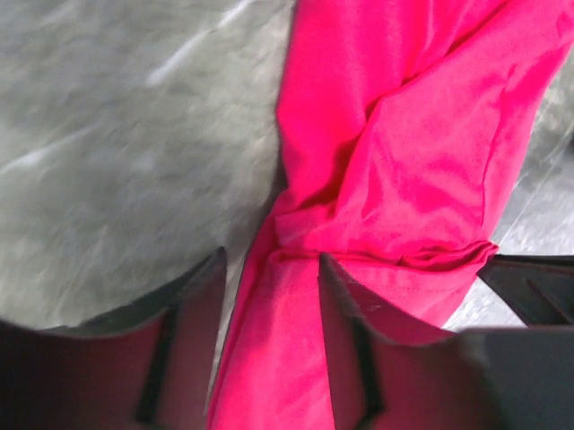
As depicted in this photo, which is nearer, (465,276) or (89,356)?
(89,356)

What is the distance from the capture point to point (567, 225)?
19.70 inches

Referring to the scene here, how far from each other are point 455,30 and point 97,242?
0.599 feet

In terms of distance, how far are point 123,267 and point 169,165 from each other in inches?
1.67

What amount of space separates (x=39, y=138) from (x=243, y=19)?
0.073 m

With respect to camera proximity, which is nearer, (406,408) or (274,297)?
(406,408)

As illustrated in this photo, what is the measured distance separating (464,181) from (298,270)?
0.127 meters

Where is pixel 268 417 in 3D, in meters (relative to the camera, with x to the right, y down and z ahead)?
(-0.010, 0.120, 0.208)

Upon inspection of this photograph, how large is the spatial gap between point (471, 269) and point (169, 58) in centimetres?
22.9

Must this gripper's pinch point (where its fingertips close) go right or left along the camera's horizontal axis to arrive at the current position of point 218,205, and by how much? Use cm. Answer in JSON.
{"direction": "left", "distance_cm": 2.1}

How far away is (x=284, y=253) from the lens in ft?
0.533

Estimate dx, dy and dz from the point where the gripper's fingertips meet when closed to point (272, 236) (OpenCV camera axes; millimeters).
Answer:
(0, -9, 10)

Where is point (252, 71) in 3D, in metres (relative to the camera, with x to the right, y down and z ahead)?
(-0.012, -0.053, 0.126)

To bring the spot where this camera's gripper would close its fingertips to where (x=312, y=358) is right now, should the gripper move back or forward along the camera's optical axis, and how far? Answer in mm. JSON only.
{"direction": "forward", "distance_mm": 56}

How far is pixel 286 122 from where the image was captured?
0.463ft

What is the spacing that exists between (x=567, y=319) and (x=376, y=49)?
0.736 feet

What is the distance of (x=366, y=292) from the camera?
99mm

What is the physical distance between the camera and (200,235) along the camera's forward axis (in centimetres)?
14.4

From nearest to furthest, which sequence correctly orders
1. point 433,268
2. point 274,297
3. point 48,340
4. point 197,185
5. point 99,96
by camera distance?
point 48,340
point 99,96
point 197,185
point 274,297
point 433,268

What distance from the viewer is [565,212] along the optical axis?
1.533ft

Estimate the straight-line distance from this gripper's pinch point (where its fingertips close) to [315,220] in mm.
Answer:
27

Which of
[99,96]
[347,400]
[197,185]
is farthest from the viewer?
[197,185]

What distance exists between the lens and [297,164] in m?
0.150

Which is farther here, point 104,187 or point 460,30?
point 460,30

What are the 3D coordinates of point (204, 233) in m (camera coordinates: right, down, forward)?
(-0.033, 0.007, 0.144)

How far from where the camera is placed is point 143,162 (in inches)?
4.63

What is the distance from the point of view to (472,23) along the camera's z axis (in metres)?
0.179
